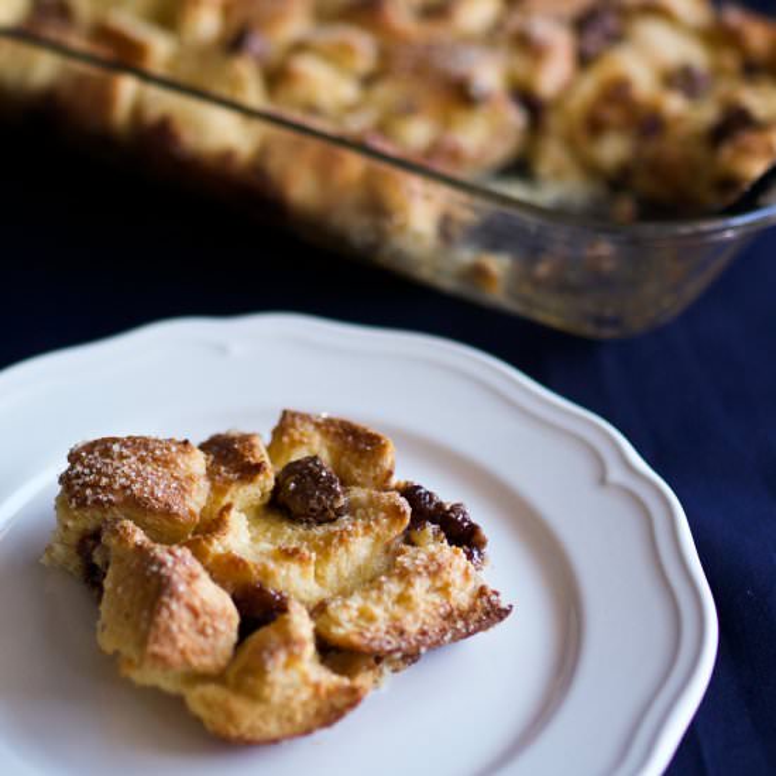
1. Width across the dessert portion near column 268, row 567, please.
11 cm
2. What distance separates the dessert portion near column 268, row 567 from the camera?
40 cm
